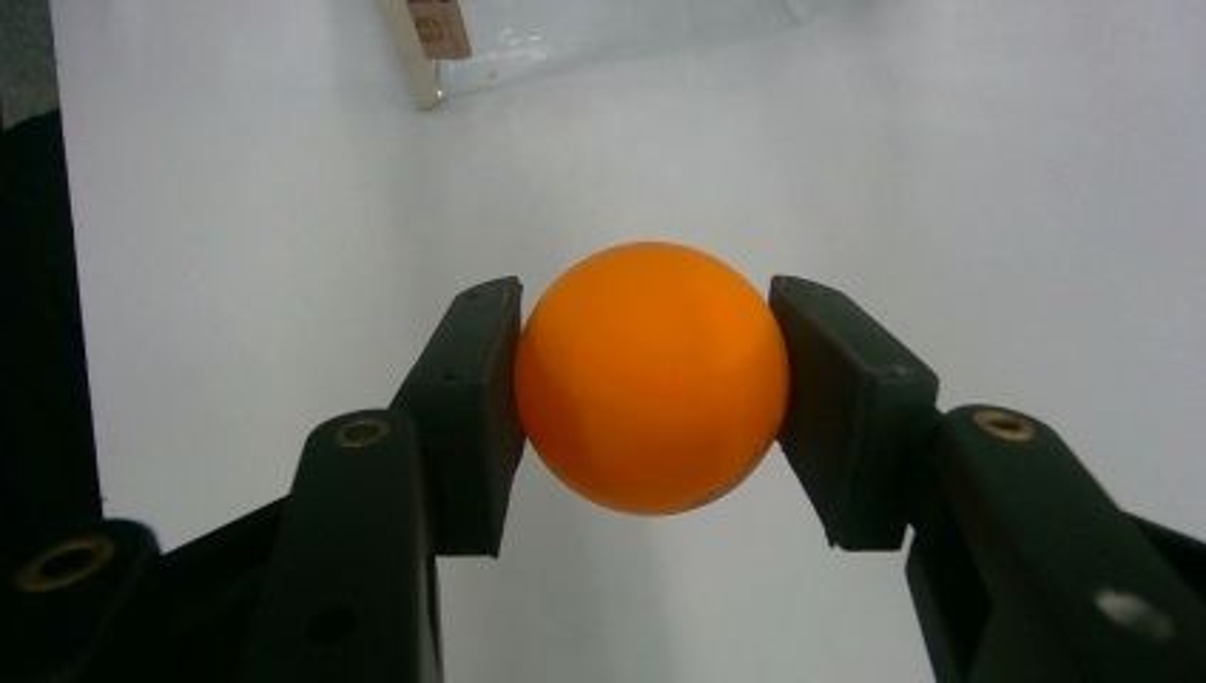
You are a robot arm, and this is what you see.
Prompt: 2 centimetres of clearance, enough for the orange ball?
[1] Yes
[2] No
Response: 2

